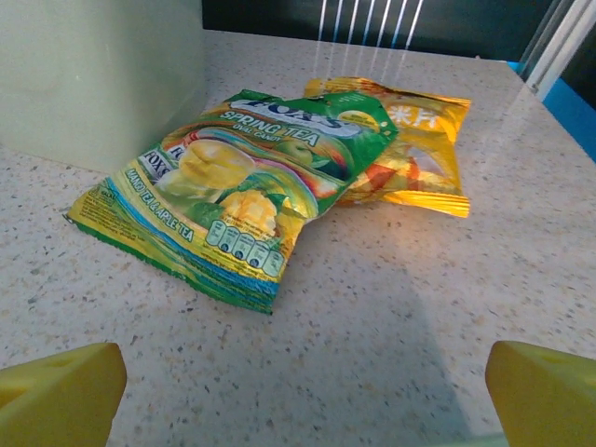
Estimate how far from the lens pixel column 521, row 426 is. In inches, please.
I'd estimate 3.2 inches.
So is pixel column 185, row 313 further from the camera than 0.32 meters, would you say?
no
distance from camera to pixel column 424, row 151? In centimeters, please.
The camera is 22.8 centimeters from pixel column 424, row 151.
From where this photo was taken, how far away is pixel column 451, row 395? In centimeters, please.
About 16.6 centimeters from the camera.
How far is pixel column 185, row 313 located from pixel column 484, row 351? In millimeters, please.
I'd say 150 millimeters.
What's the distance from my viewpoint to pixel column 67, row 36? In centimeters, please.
The depth is 17.1 centimeters.
